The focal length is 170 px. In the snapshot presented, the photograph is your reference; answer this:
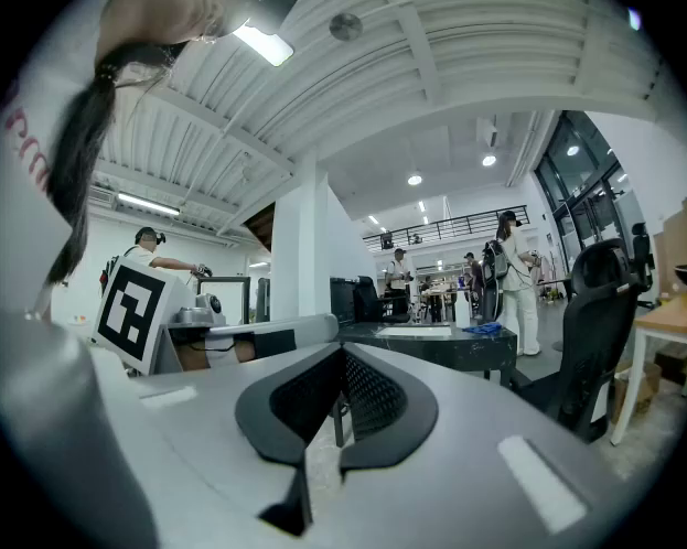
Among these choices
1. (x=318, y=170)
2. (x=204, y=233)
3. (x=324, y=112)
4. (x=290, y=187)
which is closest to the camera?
(x=324, y=112)

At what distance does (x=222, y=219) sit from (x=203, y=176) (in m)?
1.473

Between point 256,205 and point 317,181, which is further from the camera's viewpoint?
point 256,205

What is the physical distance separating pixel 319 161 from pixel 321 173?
0.138 m

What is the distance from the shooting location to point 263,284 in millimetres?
2094

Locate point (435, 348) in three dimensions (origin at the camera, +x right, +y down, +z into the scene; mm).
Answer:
(396, 327, 639)

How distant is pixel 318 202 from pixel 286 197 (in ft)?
3.080

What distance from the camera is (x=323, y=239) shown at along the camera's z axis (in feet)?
5.254

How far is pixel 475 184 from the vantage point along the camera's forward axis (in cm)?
490.5

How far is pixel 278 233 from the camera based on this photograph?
2.166 meters

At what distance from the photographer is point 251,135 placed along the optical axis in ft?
4.457

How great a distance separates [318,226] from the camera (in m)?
1.544

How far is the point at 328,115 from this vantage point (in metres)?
1.245

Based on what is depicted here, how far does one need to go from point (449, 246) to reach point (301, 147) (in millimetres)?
5533

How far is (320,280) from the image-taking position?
149.1 centimetres

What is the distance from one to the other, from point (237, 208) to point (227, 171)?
1019 millimetres

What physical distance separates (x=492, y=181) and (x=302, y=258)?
7749 millimetres

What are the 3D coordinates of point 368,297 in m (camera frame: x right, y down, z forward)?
(0.362, 0.325, 2.354)

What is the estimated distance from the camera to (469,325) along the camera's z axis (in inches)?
29.44

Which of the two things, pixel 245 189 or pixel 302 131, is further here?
pixel 245 189

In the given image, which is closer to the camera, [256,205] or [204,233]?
[256,205]

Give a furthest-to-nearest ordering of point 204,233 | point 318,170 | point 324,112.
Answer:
point 204,233, point 318,170, point 324,112

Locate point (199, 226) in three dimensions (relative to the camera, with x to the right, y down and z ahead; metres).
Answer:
(-3.519, -1.132, 3.228)
